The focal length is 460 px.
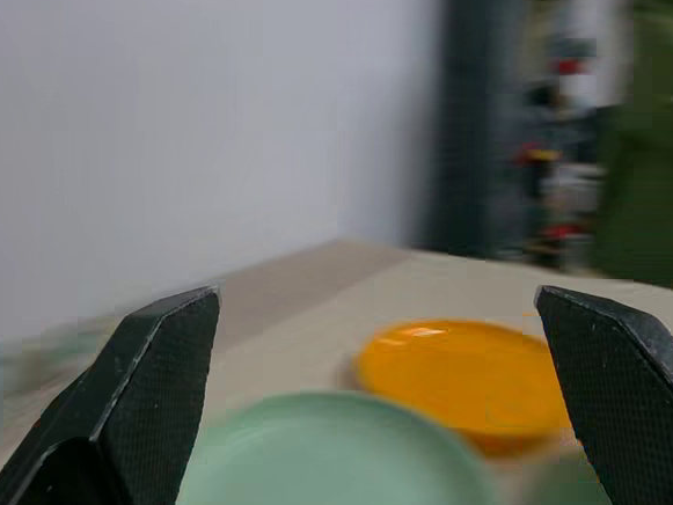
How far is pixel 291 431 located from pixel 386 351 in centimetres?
14.1

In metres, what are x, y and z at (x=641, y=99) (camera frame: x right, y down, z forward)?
(0.555, -0.280, 0.825)

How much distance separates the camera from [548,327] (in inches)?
3.74

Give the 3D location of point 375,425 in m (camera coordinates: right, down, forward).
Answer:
(0.028, 0.123, 0.321)

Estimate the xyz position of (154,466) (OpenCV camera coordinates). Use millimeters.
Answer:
(-27, 32, 67)

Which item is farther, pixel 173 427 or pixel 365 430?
pixel 365 430

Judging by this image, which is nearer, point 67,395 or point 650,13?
point 67,395

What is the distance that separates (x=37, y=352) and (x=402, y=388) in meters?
0.33

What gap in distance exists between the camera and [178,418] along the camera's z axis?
0.08 meters

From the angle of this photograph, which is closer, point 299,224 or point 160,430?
point 160,430

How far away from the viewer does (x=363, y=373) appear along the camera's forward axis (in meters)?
0.38

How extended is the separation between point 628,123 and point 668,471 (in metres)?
0.96

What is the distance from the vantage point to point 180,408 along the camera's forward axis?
0.08 metres

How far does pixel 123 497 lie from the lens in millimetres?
60

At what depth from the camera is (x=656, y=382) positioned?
6.4 centimetres

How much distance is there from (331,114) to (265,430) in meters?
0.65

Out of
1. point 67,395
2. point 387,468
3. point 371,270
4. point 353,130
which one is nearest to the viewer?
point 67,395

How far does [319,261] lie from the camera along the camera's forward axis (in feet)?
2.61

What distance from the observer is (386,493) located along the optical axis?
0.886 ft

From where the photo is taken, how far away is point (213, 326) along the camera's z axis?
0.314 feet

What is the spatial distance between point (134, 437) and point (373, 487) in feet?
0.82

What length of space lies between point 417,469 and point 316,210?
0.63 metres

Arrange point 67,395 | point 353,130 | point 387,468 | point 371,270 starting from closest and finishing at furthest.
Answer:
point 67,395 → point 387,468 → point 371,270 → point 353,130
